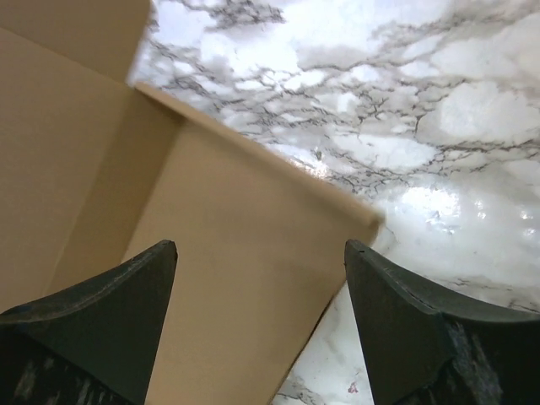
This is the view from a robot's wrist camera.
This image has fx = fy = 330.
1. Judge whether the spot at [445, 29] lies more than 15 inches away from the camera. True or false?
false
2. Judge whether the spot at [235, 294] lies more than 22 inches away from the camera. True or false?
false
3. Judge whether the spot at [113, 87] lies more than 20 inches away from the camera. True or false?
false
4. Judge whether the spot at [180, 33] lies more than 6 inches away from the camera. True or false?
true
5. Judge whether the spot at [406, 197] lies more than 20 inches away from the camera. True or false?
false
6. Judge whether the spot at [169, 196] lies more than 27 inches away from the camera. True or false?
false
